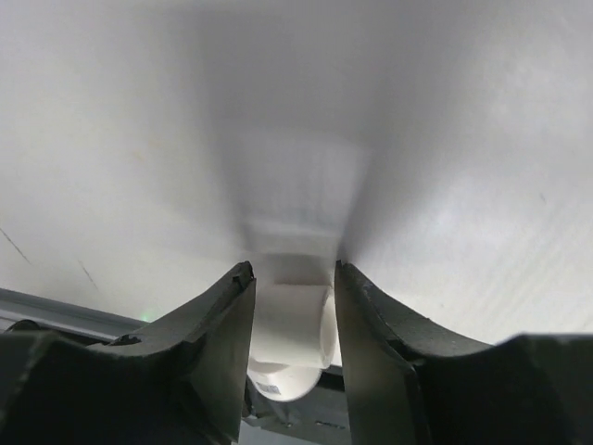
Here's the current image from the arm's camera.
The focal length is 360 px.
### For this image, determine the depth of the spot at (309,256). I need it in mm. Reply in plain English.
Relative to the camera, the spot at (309,256) sits at a depth of 149 millimeters.

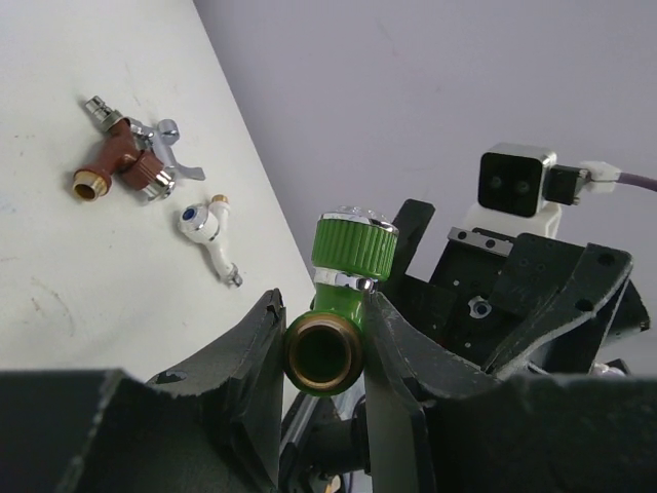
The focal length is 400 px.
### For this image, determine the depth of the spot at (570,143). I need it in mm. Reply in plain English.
Relative to the camera, the spot at (570,143) sits at a depth of 657 millimeters.

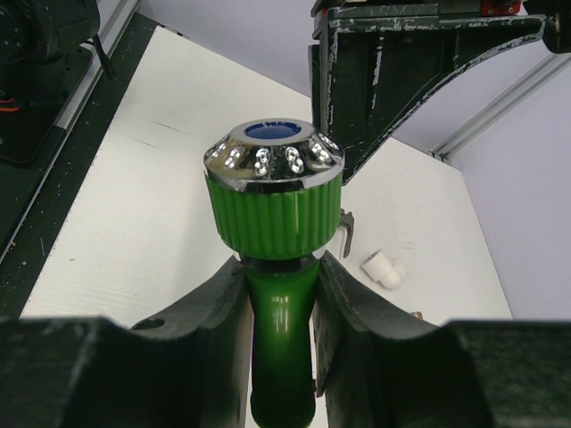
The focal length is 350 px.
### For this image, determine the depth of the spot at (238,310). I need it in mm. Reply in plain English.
Relative to the camera, the spot at (238,310) sits at a depth of 84 millimeters.

